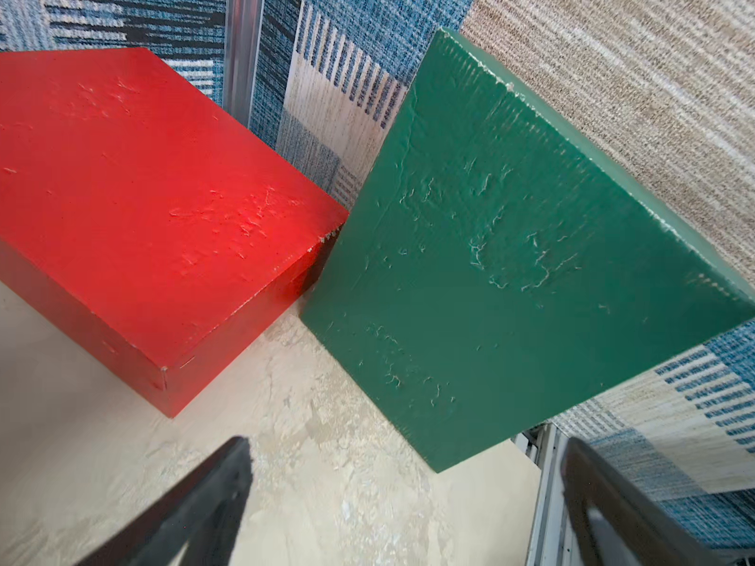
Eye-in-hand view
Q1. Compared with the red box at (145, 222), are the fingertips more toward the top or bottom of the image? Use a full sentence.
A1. The fingertips are closer to the bottom edge than the red box at (145, 222).

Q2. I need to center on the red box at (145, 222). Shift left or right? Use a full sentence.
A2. From the hand's current position, the red box at (145, 222) is to the left.

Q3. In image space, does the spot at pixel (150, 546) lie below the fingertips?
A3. Yes.

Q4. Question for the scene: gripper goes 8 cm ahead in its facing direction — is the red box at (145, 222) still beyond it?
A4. yes

